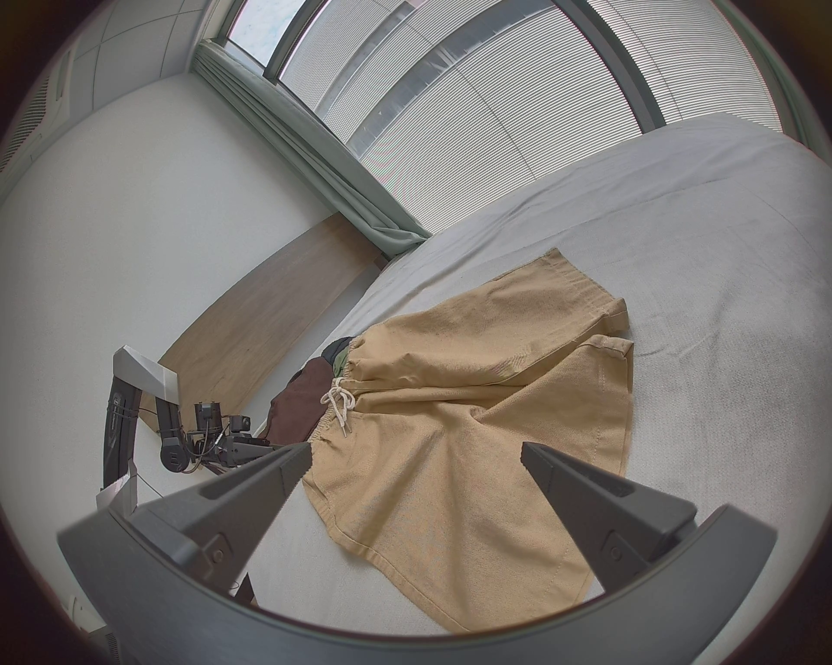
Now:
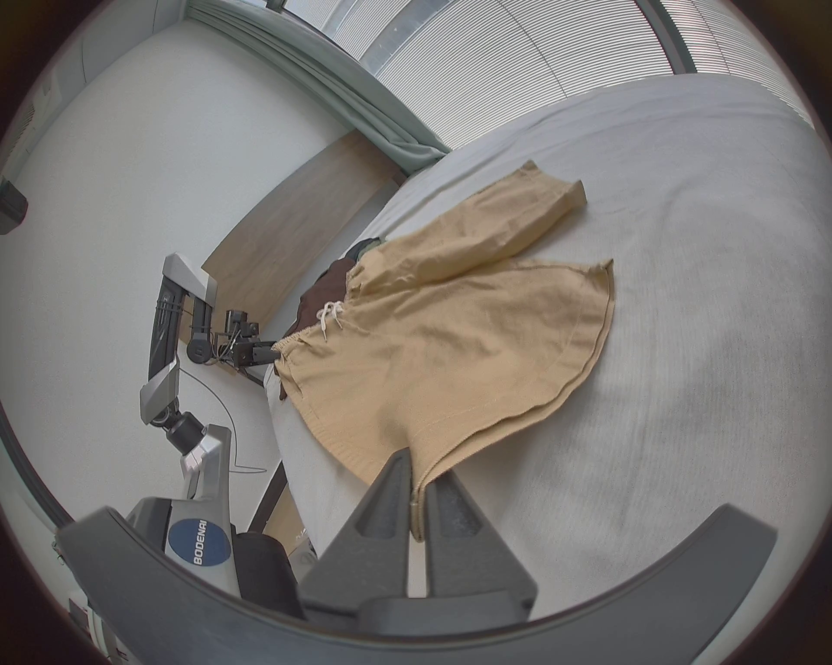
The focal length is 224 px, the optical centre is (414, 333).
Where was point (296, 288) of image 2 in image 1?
[269, 379]
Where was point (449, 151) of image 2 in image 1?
[429, 236]
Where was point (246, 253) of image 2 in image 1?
[219, 338]
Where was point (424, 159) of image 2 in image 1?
[404, 244]
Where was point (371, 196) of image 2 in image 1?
[351, 281]
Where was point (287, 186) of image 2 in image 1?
[267, 268]
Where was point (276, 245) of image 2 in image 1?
[251, 331]
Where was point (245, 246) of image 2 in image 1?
[219, 329]
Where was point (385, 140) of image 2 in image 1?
[366, 225]
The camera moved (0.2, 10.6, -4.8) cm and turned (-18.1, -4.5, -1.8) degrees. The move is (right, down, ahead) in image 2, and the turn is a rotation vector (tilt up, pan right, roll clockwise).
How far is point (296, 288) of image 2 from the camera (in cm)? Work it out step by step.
Match in image 1: (269, 379)
Lens distortion: too large to triangulate
Depth by eye ≈ 96.9 cm
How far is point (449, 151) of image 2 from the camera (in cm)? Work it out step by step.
Match in image 1: (429, 236)
Lens distortion: too large to triangulate
Depth by eye ≈ 103.0 cm
